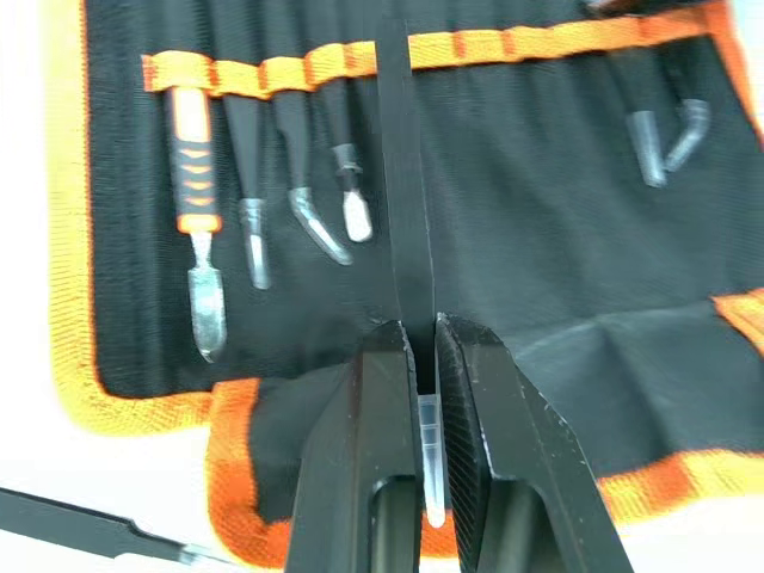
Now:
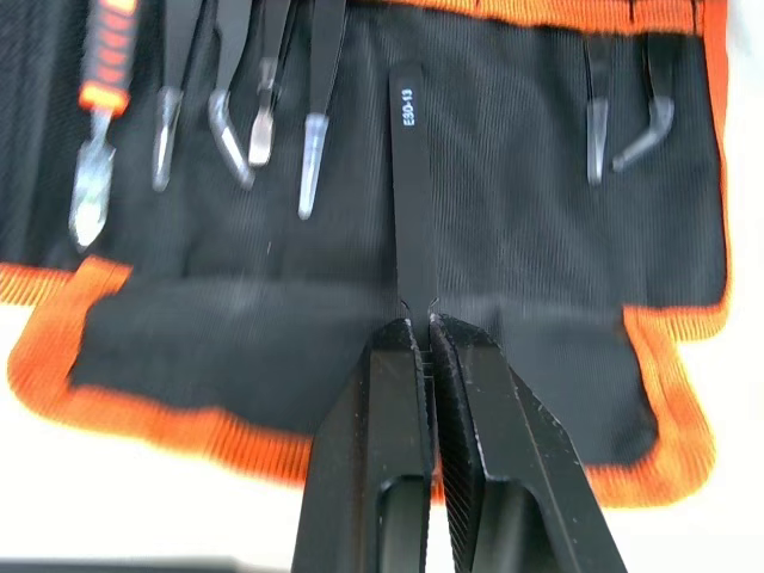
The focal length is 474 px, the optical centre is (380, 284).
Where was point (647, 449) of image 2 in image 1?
hidden
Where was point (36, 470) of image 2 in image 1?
out of view
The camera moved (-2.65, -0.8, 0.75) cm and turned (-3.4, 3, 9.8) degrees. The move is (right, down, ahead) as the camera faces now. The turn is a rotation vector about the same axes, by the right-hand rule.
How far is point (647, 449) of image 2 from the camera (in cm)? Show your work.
In image 1: hidden, so can't triangulate
Depth by eye ≈ 12.6 cm
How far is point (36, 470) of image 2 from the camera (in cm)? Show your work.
In image 1: out of view, so can't triangulate
Depth by eye ≈ 12.0 cm
